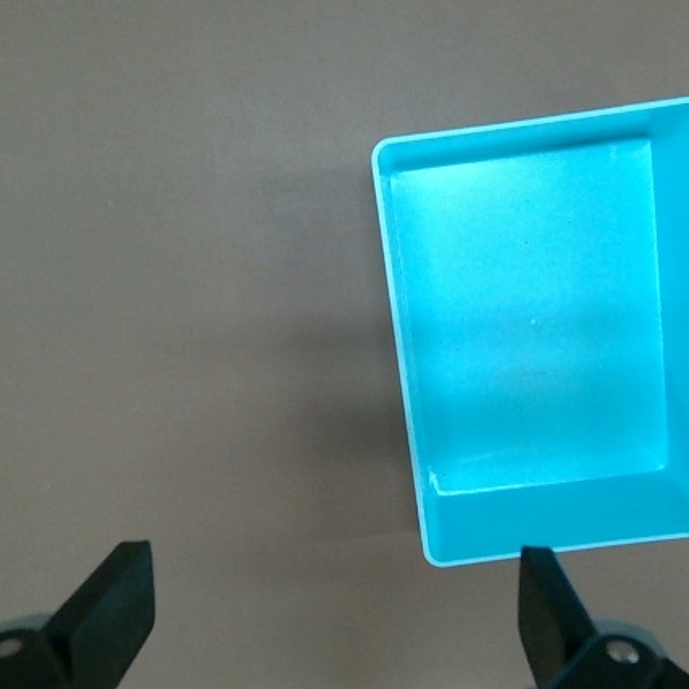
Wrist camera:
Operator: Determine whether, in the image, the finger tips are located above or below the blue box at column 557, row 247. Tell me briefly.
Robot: The finger tips appear below the blue box at column 557, row 247 in the image.
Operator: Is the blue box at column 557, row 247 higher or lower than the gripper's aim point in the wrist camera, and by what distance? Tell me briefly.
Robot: Around 0.091 metres up, I think.
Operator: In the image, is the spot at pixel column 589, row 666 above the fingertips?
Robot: No.
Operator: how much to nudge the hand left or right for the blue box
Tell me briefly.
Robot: About 0.162 metres right, I think.
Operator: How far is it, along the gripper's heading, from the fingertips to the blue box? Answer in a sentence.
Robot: It's 0.375 metres.
